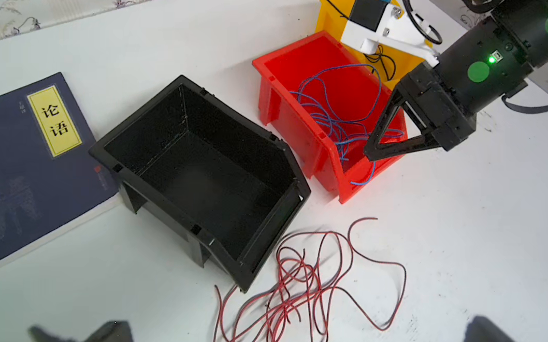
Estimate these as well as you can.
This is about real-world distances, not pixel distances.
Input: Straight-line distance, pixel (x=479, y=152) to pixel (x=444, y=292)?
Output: 20.9 cm
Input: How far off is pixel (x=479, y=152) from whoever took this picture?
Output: 47.7 cm
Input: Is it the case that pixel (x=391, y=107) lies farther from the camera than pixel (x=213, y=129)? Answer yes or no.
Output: no
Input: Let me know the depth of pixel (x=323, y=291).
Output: 36.0 cm
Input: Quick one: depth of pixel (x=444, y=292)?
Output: 37.6 cm
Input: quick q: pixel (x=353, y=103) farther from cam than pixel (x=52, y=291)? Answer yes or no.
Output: yes
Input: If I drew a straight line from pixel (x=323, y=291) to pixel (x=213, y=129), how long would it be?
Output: 20.1 cm
